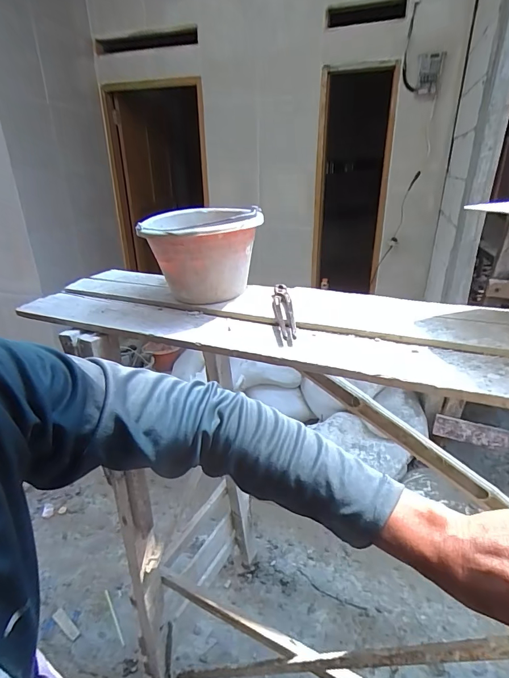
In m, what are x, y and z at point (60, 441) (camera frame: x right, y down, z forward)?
(-0.151, 0.080, 0.303)

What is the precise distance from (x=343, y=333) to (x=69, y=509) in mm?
1831

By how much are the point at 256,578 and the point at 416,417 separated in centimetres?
98.3

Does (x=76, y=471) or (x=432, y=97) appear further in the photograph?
(x=432, y=97)

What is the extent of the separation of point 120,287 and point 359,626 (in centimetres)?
143.1

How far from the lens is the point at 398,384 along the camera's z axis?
52.7 centimetres

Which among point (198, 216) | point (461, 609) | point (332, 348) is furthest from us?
point (461, 609)

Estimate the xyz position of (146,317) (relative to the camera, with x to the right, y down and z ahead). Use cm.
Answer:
(-21.7, -4.3, 78.0)

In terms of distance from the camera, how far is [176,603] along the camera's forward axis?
1211 mm

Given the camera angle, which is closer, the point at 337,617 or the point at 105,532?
the point at 337,617

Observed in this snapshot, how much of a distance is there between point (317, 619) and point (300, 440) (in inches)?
55.27

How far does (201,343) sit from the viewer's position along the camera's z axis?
67.1 centimetres

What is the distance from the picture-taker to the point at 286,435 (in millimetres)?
378

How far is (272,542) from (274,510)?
0.577ft

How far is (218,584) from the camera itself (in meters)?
1.529

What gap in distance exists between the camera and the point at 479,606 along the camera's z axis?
0.952 ft

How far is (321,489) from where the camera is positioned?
0.352 m

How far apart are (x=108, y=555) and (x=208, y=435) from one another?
1639 millimetres

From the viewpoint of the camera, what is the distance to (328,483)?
13.80 inches

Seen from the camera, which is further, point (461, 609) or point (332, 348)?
point (461, 609)

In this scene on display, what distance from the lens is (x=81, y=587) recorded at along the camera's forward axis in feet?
5.050

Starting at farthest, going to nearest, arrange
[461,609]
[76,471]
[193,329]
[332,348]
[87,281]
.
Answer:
[461,609], [87,281], [193,329], [332,348], [76,471]

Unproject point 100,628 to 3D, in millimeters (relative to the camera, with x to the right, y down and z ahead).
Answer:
(-551, 1037, 1392)
